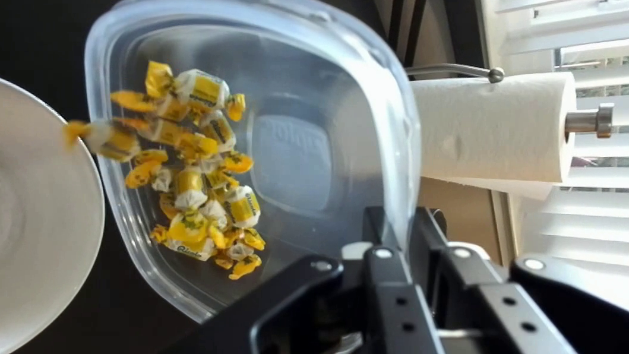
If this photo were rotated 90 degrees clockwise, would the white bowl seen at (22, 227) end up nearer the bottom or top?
top

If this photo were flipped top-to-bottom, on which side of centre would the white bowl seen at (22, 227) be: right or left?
left

